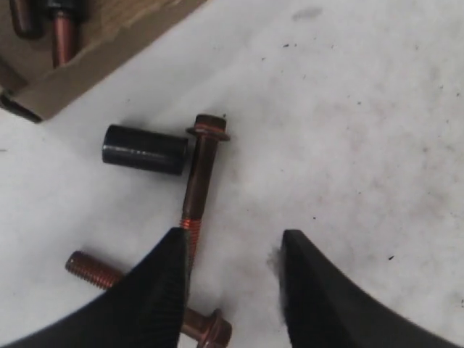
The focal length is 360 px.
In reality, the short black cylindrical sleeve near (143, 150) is 1.7 centimetres wide.
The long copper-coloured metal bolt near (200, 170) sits 15.9 centimetres from the camera.
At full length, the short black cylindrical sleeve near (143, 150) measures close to 3.5 centimetres.
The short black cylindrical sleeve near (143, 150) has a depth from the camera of 15.2 centimetres.
